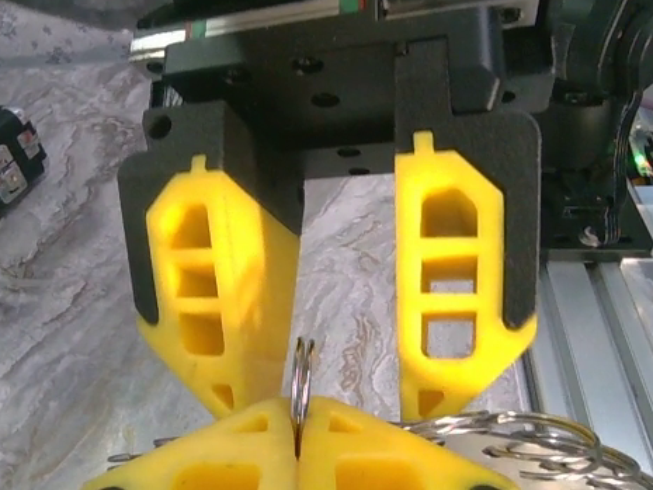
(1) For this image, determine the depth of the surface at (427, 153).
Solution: about 4 in
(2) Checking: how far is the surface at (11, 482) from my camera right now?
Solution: about 10 in
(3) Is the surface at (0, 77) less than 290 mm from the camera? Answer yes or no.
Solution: no
